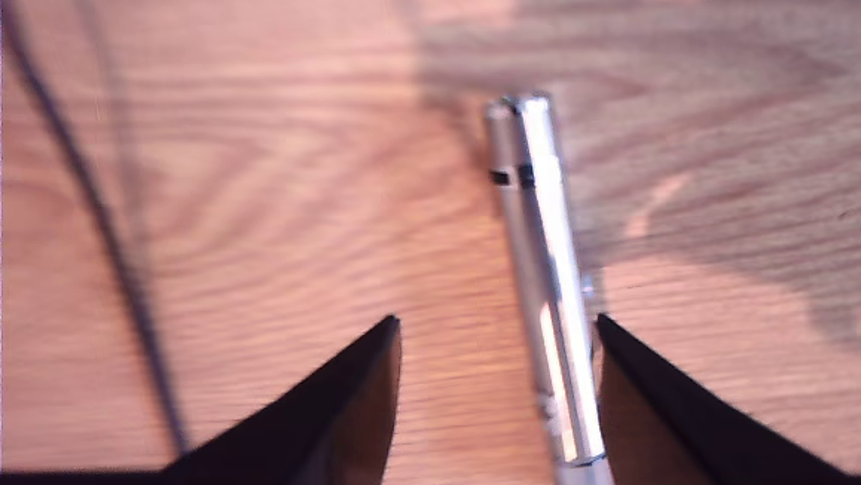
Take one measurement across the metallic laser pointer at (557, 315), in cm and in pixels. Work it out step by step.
True span ≈ 1.4 cm
Edge pixels: (526, 321), (584, 311)
Span in pixels = √((584 - 526)² + (321 - 311)²) = 59 px
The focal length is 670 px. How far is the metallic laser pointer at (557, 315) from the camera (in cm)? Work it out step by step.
Depth = focal length · true span / span in pixels = 670 · 1.4 / 59 = 15.9 cm
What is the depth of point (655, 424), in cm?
9.6
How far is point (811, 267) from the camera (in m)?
0.151
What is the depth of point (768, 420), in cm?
16.3
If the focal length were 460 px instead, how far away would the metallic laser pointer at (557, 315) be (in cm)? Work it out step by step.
Depth = focal length · true span / span in pixels = 460 · 1.4 / 59 = 10.9 cm
